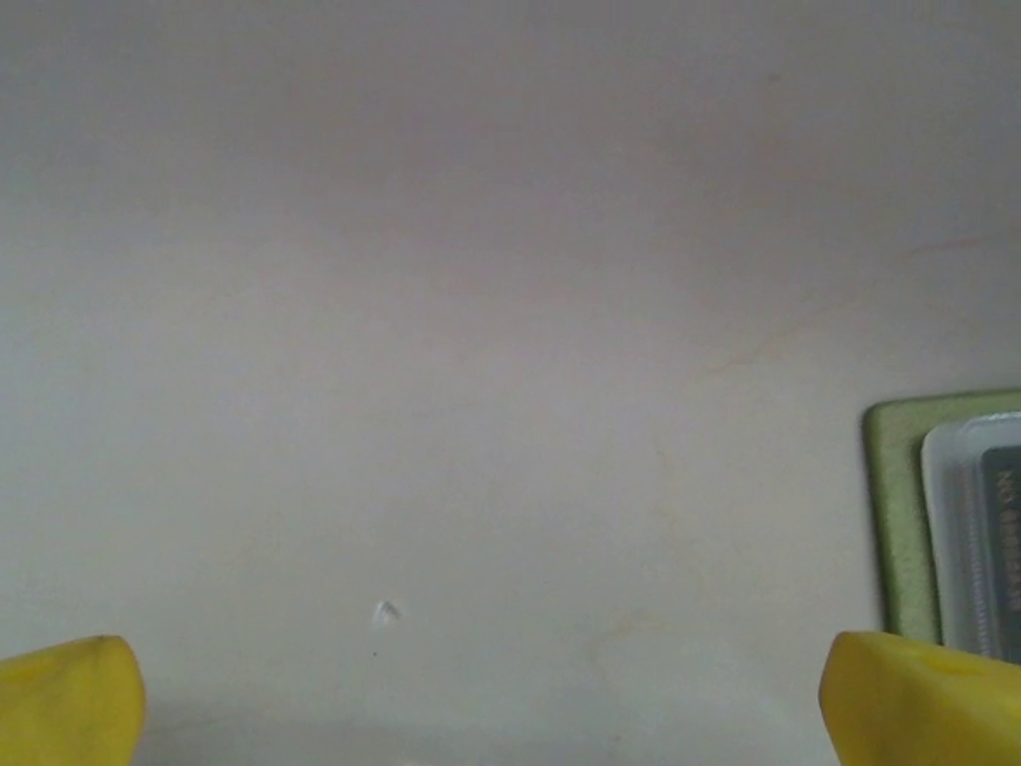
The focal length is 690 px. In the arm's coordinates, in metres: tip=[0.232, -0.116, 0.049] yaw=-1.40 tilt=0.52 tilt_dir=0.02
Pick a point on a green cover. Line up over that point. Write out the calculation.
Green cover: pixel (896, 426)
Where the gripper would land: (463, 612)
Gap right in the image ~ 0.086 m
Gap up in the image ~ 0.034 m
Image right, in the arm's axes = (cos(yaw), sin(yaw)) = (cos(-1.40), sin(-1.40)) = (0.170, -0.985)
Image up, in the arm's axes = (-sin(yaw), cos(yaw)) = (0.985, 0.170)
Move = gap right * image right + gap up * image up = 0.086 * (0.170, -0.985) + 0.034 * (0.985, 0.170) = (0.048, -0.079) m
Goal = tip + move = (0.232, -0.116) + (0.048, -0.079) = (0.280, -0.195) m
Distance to move = sqrt(0.048**2 + (-0.079)**2) = 0.092 m
Lined up before moving (within 0.02 m)? 0.092 >= 0.02, so no
